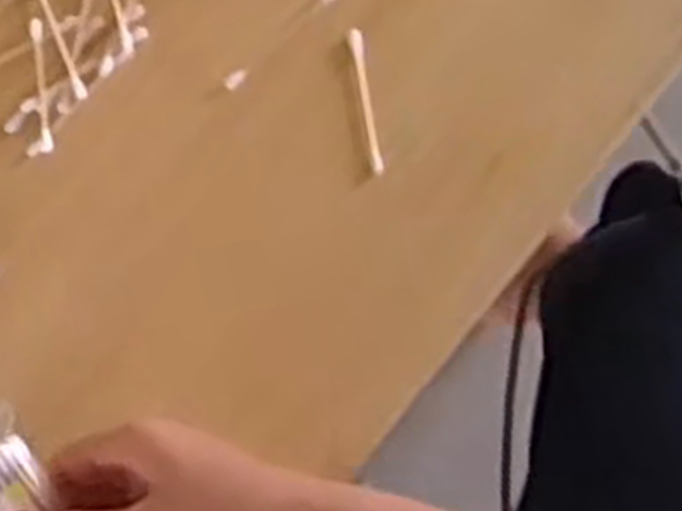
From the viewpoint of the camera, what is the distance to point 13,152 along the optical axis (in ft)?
2.13

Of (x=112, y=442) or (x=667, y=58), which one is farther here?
(x=667, y=58)

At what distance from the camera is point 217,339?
623mm

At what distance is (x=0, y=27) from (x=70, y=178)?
87 mm

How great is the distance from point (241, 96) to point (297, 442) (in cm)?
17.1

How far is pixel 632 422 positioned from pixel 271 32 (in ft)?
0.89

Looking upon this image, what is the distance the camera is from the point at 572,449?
717 mm

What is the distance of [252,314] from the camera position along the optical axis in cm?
62.5

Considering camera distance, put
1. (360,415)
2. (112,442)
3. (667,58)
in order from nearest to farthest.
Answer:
1. (112,442)
2. (360,415)
3. (667,58)

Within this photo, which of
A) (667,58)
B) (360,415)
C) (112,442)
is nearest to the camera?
(112,442)

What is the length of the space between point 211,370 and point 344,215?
9.9 centimetres

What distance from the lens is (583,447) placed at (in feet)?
2.34

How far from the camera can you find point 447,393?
0.80 meters

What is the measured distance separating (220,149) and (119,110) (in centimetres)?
5.3

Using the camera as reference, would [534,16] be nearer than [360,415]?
No

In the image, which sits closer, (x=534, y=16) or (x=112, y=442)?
(x=112, y=442)

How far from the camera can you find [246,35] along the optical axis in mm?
668

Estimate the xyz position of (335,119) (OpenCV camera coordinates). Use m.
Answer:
(-0.003, -0.066, 0.663)

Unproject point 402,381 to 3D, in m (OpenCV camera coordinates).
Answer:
(0.028, 0.058, 0.622)

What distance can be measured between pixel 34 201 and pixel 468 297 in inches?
8.40

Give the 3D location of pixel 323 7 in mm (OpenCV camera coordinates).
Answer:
(-9, -123, 675)

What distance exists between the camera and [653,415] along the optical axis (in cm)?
68.5

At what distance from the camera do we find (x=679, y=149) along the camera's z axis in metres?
1.23
